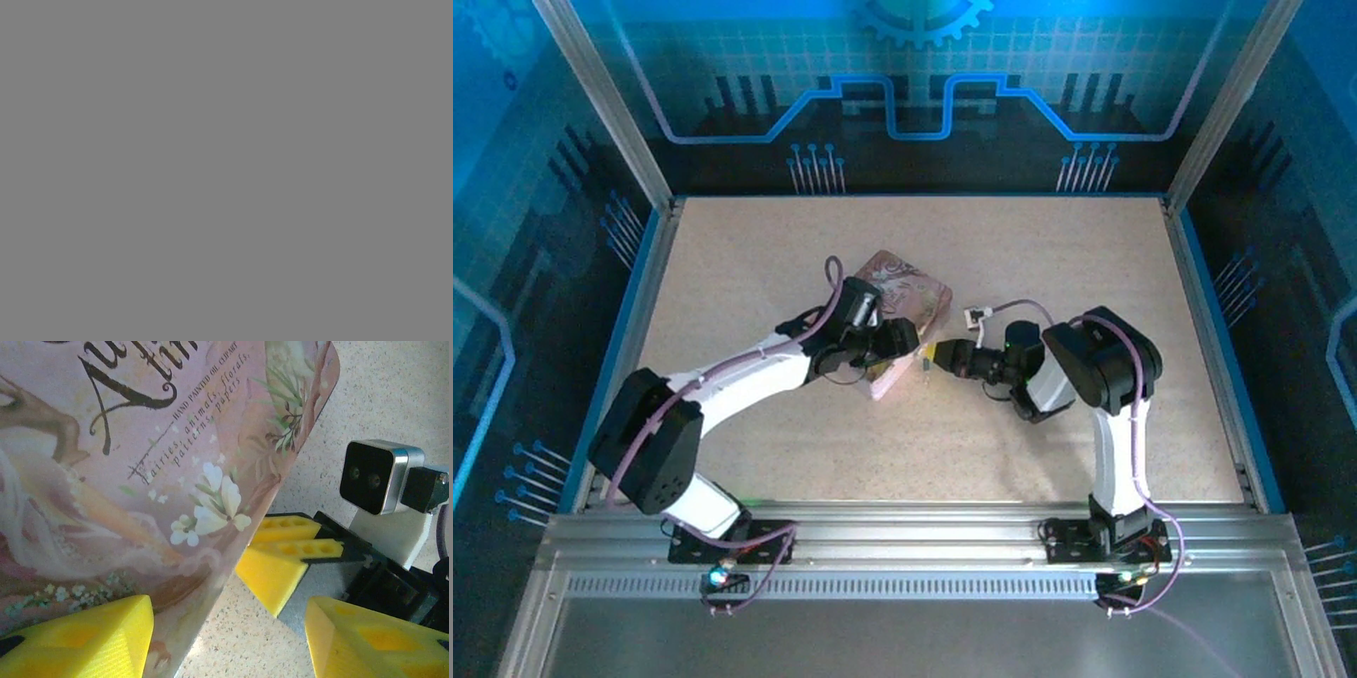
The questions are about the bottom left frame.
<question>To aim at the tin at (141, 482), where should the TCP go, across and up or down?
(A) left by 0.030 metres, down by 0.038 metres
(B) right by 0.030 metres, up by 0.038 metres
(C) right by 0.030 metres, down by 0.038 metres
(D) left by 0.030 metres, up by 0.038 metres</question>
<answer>D</answer>
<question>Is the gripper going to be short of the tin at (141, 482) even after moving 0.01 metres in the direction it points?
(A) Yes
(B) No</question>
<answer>A</answer>
